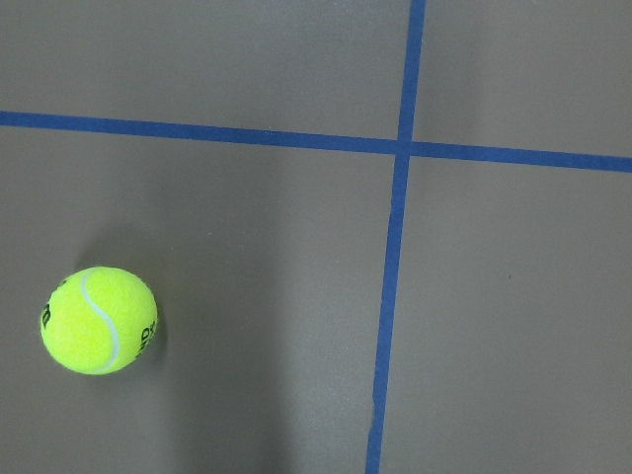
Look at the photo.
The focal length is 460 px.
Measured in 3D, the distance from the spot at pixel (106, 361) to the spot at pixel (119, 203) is 4.4 inches.
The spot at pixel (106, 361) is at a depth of 10.9 inches.
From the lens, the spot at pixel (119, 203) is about 12.9 inches away.
